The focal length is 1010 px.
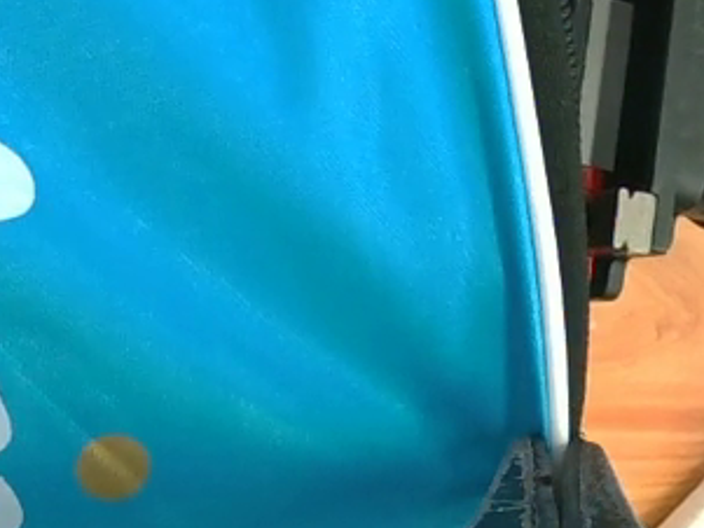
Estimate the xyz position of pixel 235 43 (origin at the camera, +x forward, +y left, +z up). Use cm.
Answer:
(13.9, 1.4, 2.8)

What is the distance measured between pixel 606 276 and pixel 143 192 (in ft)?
0.23

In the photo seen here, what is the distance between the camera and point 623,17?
0.514 feet

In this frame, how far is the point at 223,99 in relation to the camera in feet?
0.46

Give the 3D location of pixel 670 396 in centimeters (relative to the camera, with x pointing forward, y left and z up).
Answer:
(37.7, -12.3, -5.1)

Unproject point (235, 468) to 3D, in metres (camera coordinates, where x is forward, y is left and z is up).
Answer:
(0.149, 0.016, -0.029)

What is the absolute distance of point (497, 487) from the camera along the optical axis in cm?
11.9

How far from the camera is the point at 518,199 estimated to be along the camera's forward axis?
5.27 inches

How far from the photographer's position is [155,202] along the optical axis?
0.14 metres

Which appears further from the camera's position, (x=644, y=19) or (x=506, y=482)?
(x=644, y=19)

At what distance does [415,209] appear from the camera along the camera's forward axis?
140 millimetres

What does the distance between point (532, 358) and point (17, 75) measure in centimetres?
7.5

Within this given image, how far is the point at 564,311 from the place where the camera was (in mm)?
135

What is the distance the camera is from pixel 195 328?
0.478ft

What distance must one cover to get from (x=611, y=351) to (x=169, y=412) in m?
0.24

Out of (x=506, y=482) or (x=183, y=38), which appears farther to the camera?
(x=183, y=38)

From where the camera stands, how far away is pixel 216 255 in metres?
0.14

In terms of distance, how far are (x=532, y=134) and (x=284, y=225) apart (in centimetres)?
3.6

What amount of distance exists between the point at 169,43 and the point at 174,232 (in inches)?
0.97
